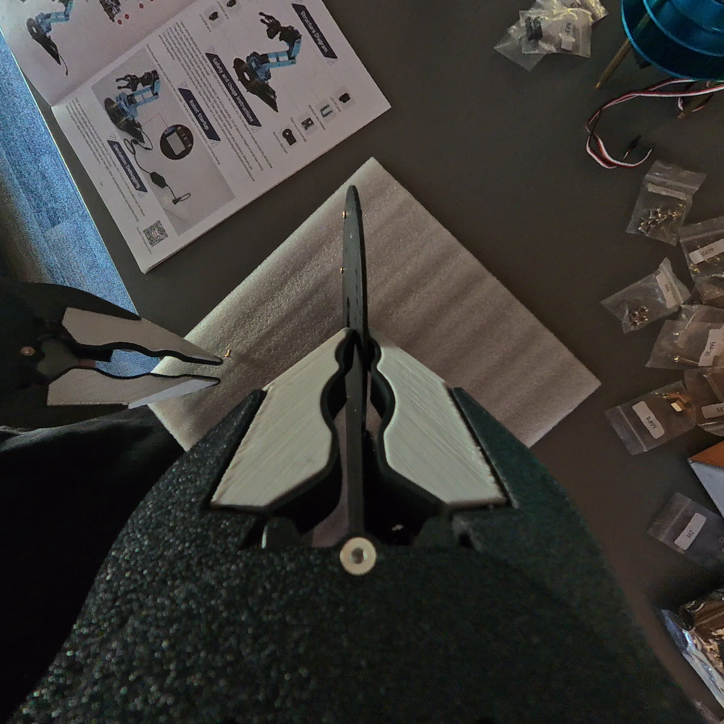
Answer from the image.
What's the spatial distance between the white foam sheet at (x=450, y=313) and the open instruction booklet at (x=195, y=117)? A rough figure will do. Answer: 32 cm
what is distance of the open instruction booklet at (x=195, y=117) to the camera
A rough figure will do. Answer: 30 cm
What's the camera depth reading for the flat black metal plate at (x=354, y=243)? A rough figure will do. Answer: 14 cm
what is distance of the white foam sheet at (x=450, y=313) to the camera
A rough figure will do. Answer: 27 cm
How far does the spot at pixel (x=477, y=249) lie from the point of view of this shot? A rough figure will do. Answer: 27 cm
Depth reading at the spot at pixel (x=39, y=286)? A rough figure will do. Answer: 19 cm
